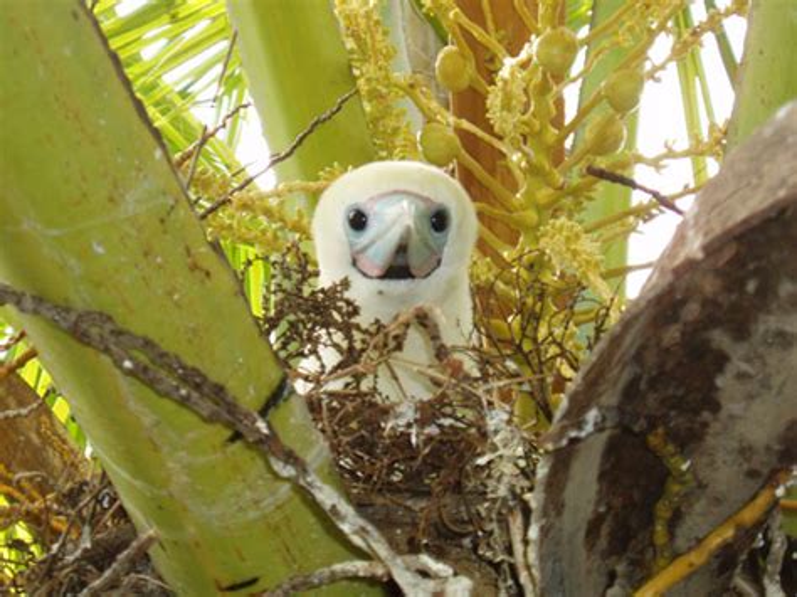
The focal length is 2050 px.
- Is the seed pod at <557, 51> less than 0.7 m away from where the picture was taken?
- No
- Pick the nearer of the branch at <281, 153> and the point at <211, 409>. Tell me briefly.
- Closer: the point at <211, 409>
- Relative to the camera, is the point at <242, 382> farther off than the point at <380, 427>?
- No
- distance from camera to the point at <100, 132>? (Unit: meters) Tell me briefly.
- I'd say 1.1 m.
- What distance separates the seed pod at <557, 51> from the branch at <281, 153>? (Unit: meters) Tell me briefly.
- ~0.2 m
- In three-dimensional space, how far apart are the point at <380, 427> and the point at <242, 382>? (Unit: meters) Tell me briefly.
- Best guess: 0.3 m.
